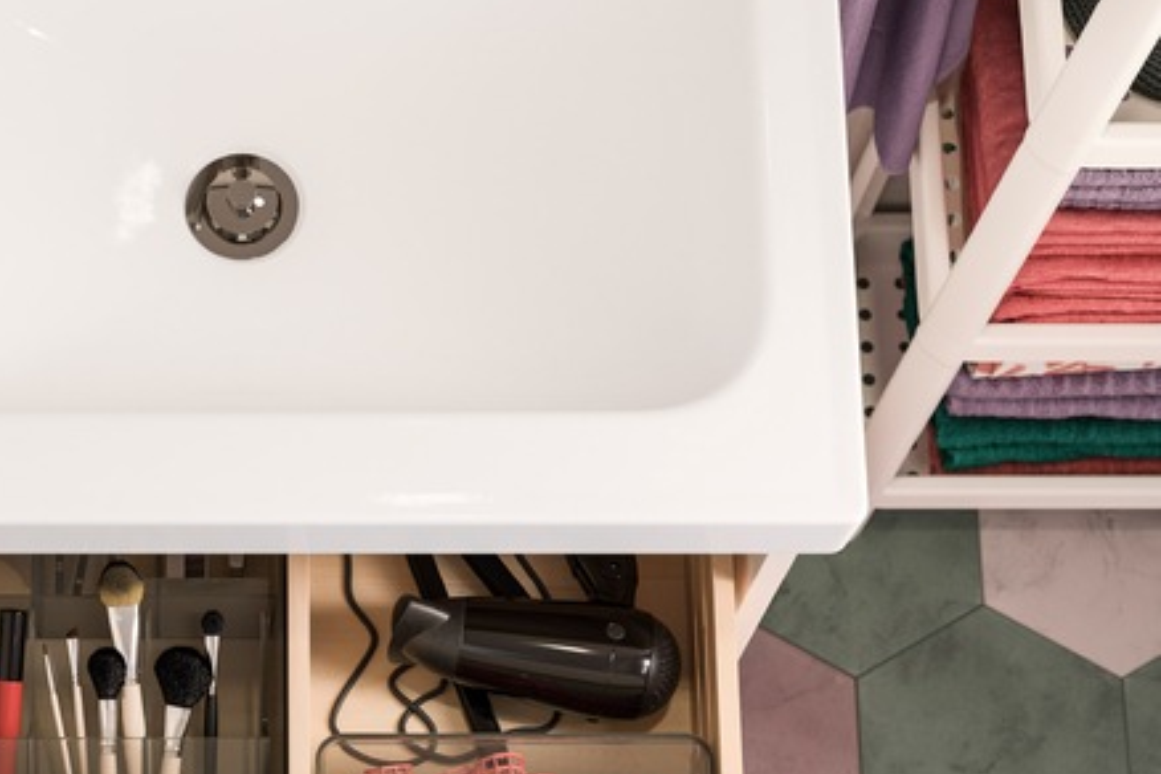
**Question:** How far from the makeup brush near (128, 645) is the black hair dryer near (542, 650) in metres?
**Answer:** 0.24

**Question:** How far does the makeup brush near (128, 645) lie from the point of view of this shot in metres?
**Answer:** 1.82

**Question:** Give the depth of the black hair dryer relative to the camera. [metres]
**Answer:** 1.83

